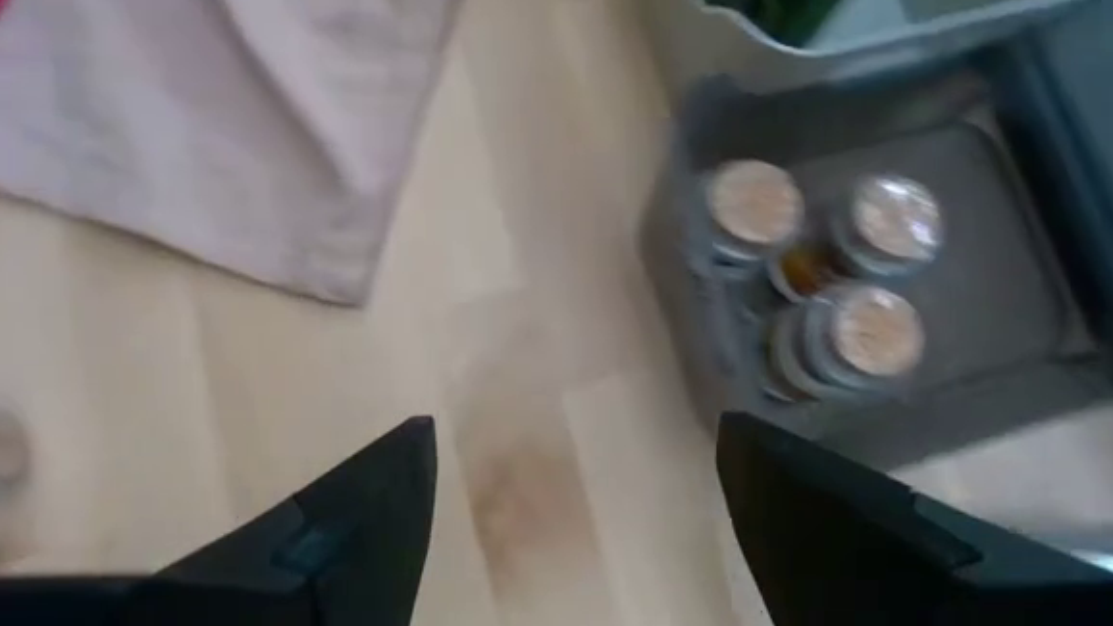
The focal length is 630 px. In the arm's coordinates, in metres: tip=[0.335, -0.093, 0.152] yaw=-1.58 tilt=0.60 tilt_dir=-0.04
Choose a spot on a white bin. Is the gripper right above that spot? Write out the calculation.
White bin: at (698, 35)
Where the gripper would land: (535, 474)
Offset right in the picture ≈ 0.059 m
Offset up in the picture ≈ 0.164 m
Picture right, in the arm's axes = (cos(yaw), sin(yaw)) = (cos(-1.58), sin(-1.58)) = (-0.009, -1.000)
Picture up, in the arm's axes = (-sin(yaw), cos(yaw)) = (1.000, -0.009)
Move = offset right × picture right + offset up × picture up = 0.059 × (-0.009, -1.000) + 0.164 × (1.000, -0.009) = (0.163, -0.060) m
New position = tip + move = (0.335, -0.093) + (0.163, -0.060) = (0.498, -0.153) m
Distance to move = √(0.163² + (-0.060)²) = 0.174 m
Lined up (within 0.02 m)? 0.174 ≥ 0.02, so no
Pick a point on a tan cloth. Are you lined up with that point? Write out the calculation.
Tan cloth: at (201, 118)
Where the gripper would land: (535, 474)
Offset right in the picture ≈ -0.149 m
Offset up in the picture ≈ 0.153 m
Picture right, in the arm's axes = (cos(yaw), sin(yaw)) = (cos(-1.58), sin(-1.58)) = (-0.009, -1.000)
Picture up, in the arm's axes = (-sin(yaw), cos(yaw)) = (1.000, -0.009)
Move = offset right × picture right + offset up × picture up = -0.149 × (-0.009, -1.000) + 0.153 × (1.000, -0.009) = (0.154, 0.148) m
New position = tip + move = (0.335, -0.093) + (0.154, 0.148) = (0.489, 0.055) m
Distance to move = √(0.154² + 0.148²) = 0.214 m
Lined up (within 0.02 m)? 0.214 ≥ 0.02, so no
